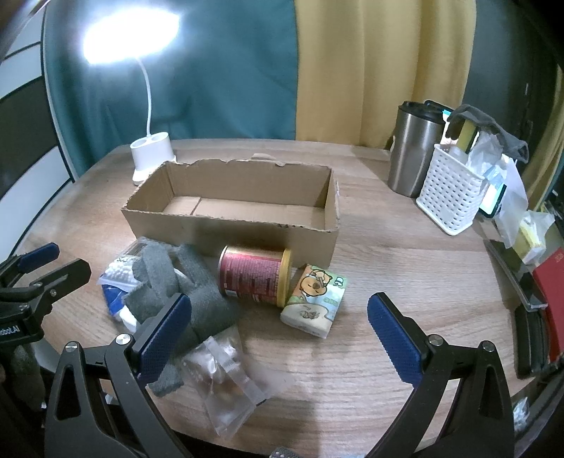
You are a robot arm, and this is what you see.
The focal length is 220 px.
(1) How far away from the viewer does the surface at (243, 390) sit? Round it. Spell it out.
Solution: twelve centimetres
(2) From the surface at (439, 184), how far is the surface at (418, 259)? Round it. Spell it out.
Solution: thirteen centimetres
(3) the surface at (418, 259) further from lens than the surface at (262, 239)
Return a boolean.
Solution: true
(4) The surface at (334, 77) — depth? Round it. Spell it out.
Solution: thirty-eight centimetres
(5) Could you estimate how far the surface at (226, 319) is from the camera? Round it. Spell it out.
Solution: eighteen centimetres
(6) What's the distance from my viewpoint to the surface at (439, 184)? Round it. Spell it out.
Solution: twenty-seven centimetres
